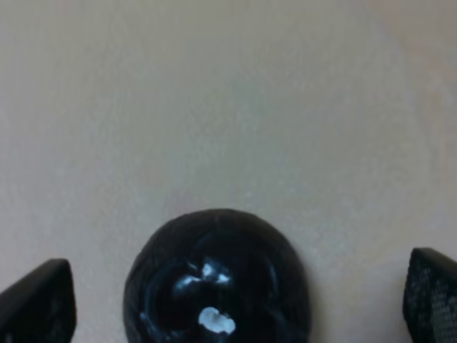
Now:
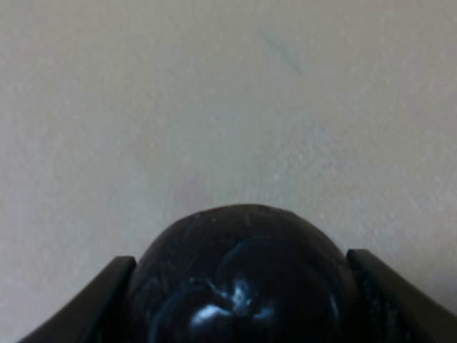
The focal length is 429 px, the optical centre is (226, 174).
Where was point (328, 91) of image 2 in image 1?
[287, 127]
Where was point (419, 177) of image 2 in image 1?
[357, 192]
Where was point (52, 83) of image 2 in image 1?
[74, 124]
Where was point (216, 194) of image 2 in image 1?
[202, 208]
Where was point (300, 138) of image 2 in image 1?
[266, 163]
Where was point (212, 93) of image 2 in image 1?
[198, 130]
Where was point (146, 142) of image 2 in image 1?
[147, 168]
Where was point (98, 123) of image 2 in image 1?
[110, 154]
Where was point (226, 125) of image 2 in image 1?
[209, 154]
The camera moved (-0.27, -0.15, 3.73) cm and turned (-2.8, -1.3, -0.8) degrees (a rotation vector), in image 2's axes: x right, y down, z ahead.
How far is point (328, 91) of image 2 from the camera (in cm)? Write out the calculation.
In image 1: (287, 127)
Lens distortion: small
Without the rotation = (287, 127) rotated by (2.8, 1.3, 0.8) degrees = (298, 106)
Shift in x = 298 - 328 = -30 px
Pixels from centre = 298 - 226 = 72 px
Depth = (focal length × move right - pixels from centre × move ahead) / shift = (429 × (-0.27) - 72 × 3.73) / (-30) = (-115.83 - 268.56) / (-30) = -384.39 / (-30) = 12.8 cm
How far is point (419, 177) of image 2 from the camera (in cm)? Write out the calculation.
In image 1: (357, 192)
Lens distortion: small
Without the rotation = (357, 192) rotated by (2.8, 1.3, 0.8) degrees = (367, 173)
Shift in x = 367 - 419 = -52 px
Pixels from centre = 367 - 226 = 141 px
Depth = (focal length × move right - pixels from centre × move ahead) / shift = (429 × (-0.27) - 141 × 3.73) / (-52) = (-115.83 - 525.93) / (-52) = -641.76 / (-52) = 12.3 cm
